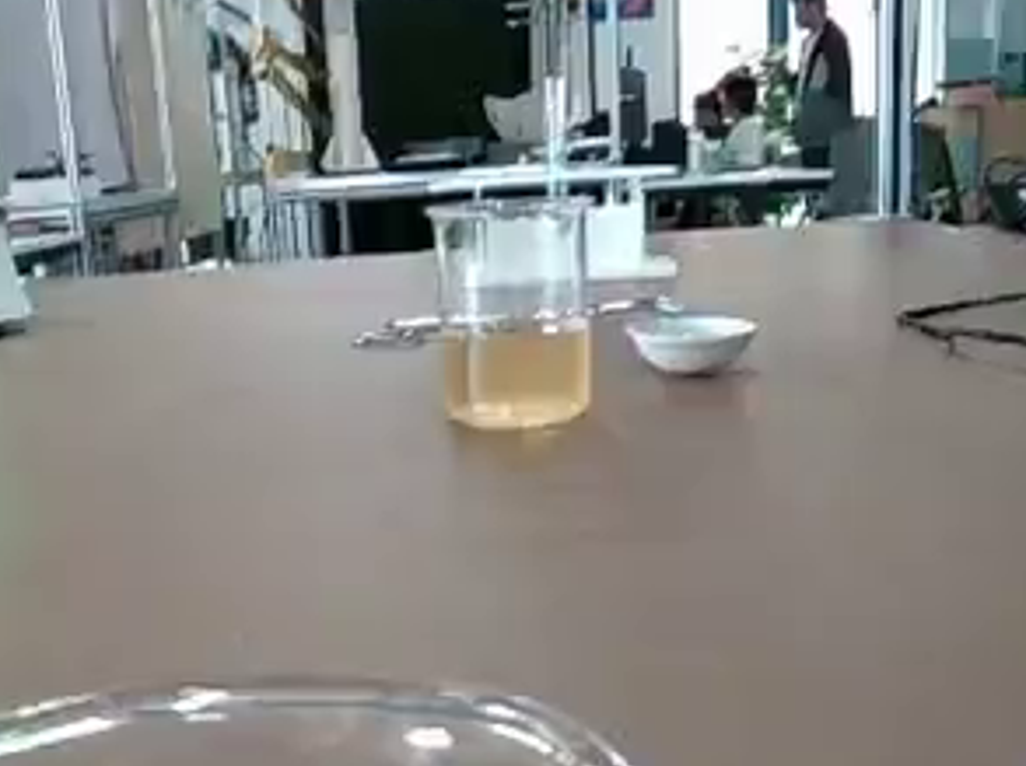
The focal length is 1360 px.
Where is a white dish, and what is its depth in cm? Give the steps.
Pixel: (691, 344)
Opposite edges: (635, 344), (747, 344)
Size in the image = 747 - 635 = 112 px
True size ≈ 5.8 cm
Distance = focal length × true size / size in the image = 1360 × 5.8 / 112 = 70.4 cm
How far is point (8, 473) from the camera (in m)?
0.605
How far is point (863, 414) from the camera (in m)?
0.608
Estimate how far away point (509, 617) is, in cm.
38.0
